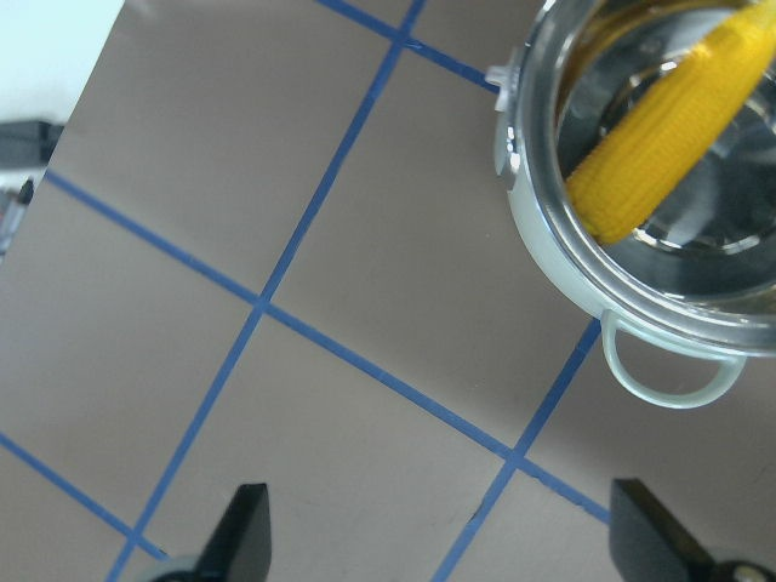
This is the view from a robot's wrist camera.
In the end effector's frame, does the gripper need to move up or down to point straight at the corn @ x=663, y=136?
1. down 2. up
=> 2
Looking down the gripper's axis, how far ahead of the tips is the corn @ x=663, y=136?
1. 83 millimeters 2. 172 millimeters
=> 2
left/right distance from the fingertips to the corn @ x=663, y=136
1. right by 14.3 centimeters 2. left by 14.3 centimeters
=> 1
